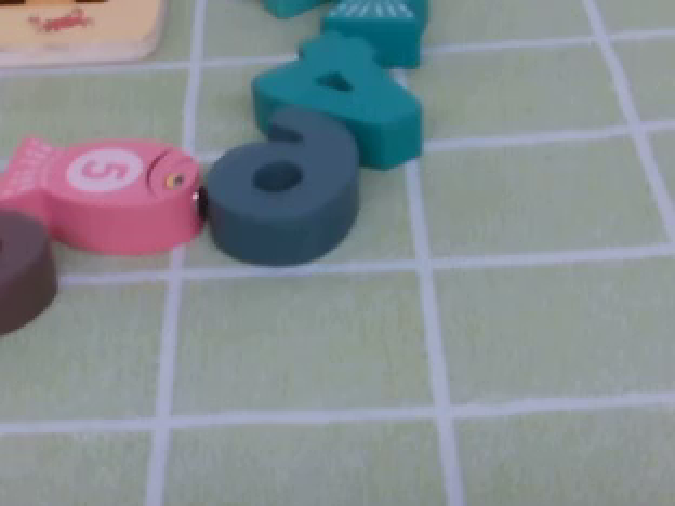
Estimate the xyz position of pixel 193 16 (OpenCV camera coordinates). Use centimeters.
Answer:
(-4.4, -7.2, 39.8)

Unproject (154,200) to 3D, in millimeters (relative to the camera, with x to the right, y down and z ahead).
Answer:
(-44, -13, 310)

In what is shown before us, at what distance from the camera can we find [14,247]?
0.957 feet

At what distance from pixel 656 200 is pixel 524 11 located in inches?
3.64

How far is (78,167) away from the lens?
32.0 cm

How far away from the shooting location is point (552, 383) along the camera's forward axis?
0.283 metres

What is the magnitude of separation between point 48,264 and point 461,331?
9.5cm

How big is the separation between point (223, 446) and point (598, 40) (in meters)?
0.185

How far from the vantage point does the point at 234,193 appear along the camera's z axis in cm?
31.0

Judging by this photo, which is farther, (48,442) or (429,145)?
(429,145)

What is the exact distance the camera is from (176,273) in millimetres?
310

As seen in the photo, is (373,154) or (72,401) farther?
(373,154)

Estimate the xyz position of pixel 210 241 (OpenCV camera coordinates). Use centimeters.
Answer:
(-3.1, -0.3, 31.9)

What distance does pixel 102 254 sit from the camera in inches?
12.43

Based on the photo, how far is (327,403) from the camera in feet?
0.910

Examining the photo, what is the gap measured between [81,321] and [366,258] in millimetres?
70

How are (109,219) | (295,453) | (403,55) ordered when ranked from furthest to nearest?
(403,55)
(109,219)
(295,453)

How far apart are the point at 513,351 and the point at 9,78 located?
6.69 inches

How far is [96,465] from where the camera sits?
0.860 feet

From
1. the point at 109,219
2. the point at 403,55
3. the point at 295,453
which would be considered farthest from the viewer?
the point at 403,55

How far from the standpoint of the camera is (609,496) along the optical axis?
0.852ft

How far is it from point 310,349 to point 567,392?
0.056 m
